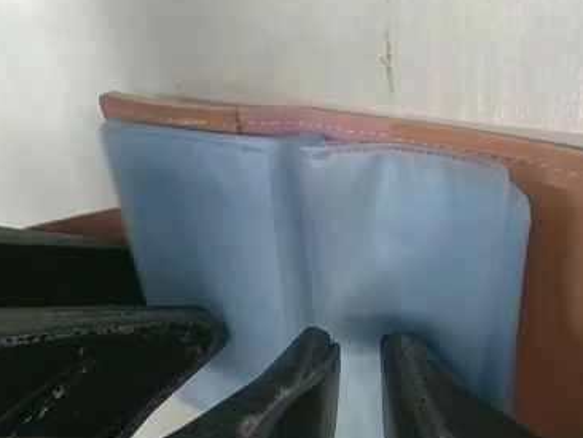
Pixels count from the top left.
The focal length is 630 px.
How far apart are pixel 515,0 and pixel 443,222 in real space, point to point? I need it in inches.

approximately 1.6 inches

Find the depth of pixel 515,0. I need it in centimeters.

approximately 10.4 centimeters

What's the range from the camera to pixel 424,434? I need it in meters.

approximately 0.080 meters

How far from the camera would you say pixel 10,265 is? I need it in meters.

approximately 0.194 meters

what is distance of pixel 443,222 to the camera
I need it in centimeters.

approximately 12.1 centimeters

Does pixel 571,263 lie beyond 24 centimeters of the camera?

no

